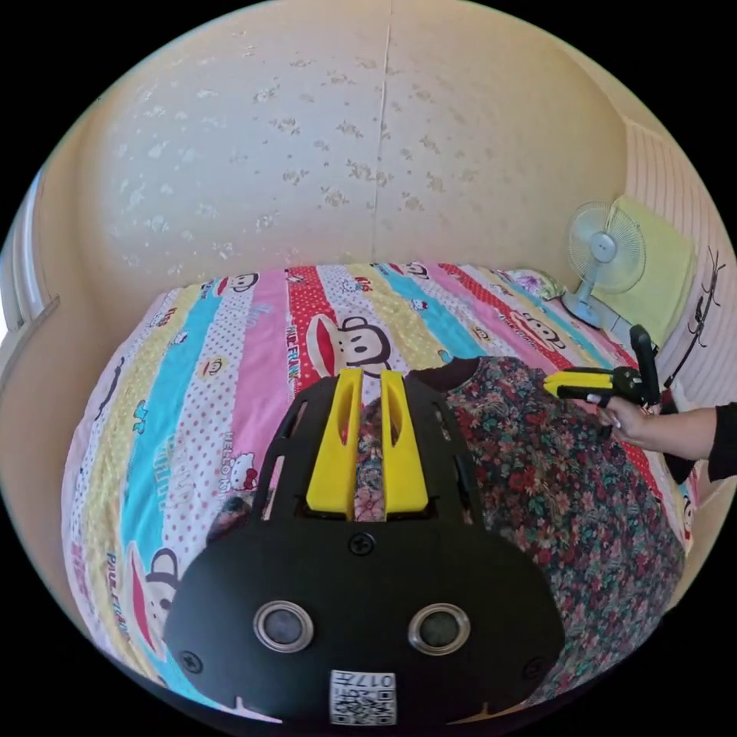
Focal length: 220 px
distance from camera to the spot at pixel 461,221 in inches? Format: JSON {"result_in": 28.9}
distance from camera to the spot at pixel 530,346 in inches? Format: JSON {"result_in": 20.9}
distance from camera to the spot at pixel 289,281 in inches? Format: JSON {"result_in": 23.9}
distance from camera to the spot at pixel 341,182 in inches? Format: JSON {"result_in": 21.1}
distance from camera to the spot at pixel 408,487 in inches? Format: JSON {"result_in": 2.6}
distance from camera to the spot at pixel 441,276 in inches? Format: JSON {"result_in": 29.4}
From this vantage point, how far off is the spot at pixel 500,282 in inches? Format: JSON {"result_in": 32.2}
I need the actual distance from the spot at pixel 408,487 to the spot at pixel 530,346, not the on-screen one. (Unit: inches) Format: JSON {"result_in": 25.8}
